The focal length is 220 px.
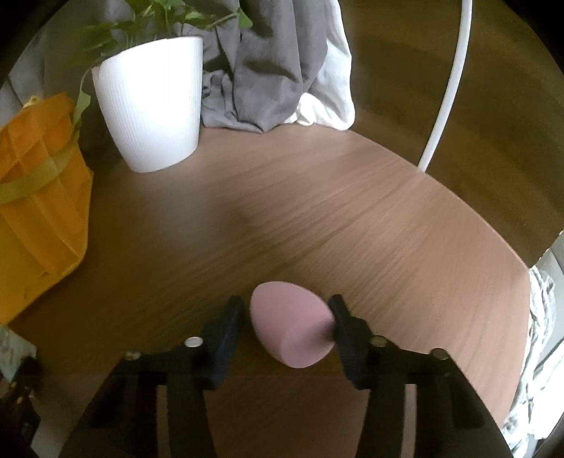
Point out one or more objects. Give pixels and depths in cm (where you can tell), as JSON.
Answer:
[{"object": "white tube", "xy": [448, 88]}, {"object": "white plant pot", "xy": [151, 106], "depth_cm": 15.5}, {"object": "basket", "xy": [38, 211]}, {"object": "pink egg-shaped sponge", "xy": [293, 328], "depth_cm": 8.9}]

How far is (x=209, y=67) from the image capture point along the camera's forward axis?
281 mm

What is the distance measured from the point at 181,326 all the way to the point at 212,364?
0.061m

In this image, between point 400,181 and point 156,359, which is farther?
point 400,181

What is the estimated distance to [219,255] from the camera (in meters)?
0.151

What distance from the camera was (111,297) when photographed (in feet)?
0.385

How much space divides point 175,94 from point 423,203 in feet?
0.993

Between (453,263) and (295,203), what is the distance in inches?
6.53

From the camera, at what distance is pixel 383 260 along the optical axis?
0.525ft

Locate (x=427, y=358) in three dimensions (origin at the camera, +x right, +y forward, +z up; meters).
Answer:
(0.054, 0.061, -0.045)

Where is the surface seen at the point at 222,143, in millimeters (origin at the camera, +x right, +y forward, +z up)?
(-87, 268, 135)

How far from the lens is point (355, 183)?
0.225 m

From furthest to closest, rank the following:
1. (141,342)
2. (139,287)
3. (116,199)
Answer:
(116,199) > (139,287) > (141,342)

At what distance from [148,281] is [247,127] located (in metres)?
0.260

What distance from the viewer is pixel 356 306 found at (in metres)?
0.134

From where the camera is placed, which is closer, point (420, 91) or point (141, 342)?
point (141, 342)

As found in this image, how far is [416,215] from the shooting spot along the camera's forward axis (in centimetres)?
20.2

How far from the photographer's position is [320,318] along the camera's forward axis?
9.4 centimetres
